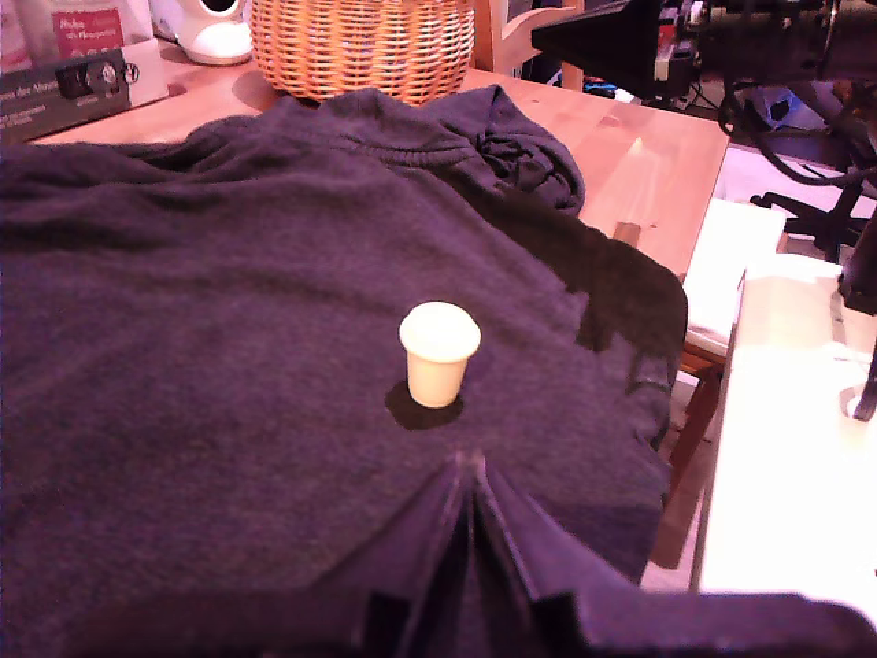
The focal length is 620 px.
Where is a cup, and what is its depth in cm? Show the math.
Location: (440, 335)
Opposite edges: (412, 396), (452, 305)
Size in the image = sqrt((452 - 412)^2 + (396 - 305)^2) = 99 px
Physical size ≈ 4.8 cm
Depth = focal length * physical size / size in the image = 620 * 4.8 / 99 = 30.1 cm
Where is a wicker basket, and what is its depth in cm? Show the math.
Location: (318, 48)
Opposite edges: (254, 52), (470, 52)
Size in the image = 470 - 254 = 216 px
Physical size ≈ 21.3 cm
Depth = focal length * physical size / size in the image = 620 * 21.3 / 216 = 61.1 cm
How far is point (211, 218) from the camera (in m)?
0.388
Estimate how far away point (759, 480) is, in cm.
27.1
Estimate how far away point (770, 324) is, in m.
0.364
